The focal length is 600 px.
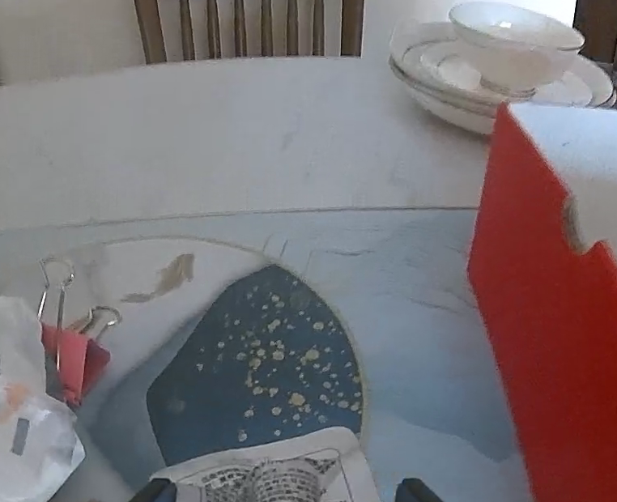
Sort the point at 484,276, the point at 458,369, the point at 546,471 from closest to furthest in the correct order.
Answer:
1. the point at 546,471
2. the point at 458,369
3. the point at 484,276

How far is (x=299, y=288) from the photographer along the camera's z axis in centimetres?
33.8

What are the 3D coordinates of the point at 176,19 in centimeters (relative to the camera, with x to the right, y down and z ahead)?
(-26.5, -48.9, 117.4)

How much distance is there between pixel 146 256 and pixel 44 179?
0.151m

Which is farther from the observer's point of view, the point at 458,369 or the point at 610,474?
the point at 458,369

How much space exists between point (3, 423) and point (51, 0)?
3.968 ft

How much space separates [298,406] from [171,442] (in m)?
0.061

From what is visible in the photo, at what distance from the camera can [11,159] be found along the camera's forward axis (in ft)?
1.578

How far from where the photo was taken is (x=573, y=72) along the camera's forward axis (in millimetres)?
511

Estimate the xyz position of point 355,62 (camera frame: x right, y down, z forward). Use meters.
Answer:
(0.050, -0.201, 0.618)

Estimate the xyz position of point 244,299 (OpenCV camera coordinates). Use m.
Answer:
(-0.035, 0.027, 0.330)

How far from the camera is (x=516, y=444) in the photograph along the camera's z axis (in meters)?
0.253

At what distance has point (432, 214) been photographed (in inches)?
15.63

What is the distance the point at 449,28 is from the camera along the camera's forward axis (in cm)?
56.2

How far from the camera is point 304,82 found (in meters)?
0.571

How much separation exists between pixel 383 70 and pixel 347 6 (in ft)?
1.854

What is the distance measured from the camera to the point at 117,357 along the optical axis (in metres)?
0.298

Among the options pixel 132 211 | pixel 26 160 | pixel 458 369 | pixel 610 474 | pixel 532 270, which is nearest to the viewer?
pixel 610 474

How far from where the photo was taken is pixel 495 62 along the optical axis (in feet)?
1.507

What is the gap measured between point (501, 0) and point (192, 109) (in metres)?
0.946

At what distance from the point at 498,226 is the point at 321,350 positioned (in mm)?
109

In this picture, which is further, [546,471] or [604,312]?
[546,471]

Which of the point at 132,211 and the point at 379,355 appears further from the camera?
the point at 132,211
